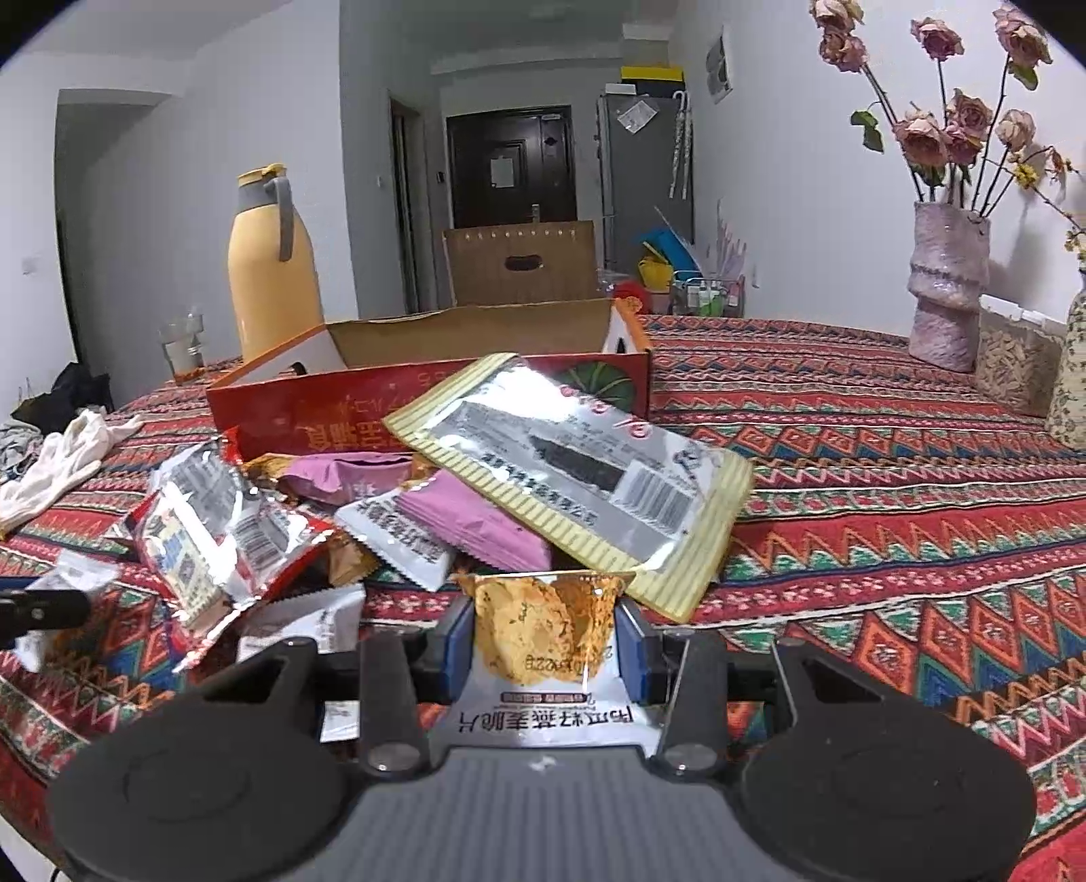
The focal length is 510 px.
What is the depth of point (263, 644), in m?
0.17
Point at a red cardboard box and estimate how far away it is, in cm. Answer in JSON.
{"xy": [337, 390], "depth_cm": 31.2}
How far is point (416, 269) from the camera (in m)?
3.63
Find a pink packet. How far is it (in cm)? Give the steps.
Location: (446, 507)
Edges: (461, 549), (493, 505)
Size in pixels = √((493 − 461)² + (549 − 505)²) = 54 px
Actual size ≈ 2.5 cm
Depth = focal length × actual size ÷ size in pixels = 510 × 2.5 ÷ 54 = 23.6 cm
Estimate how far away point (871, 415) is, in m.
0.38
